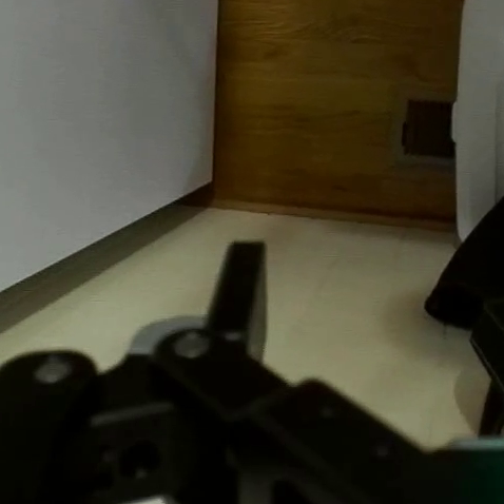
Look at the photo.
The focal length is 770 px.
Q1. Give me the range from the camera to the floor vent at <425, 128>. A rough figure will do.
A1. About 130 centimetres.

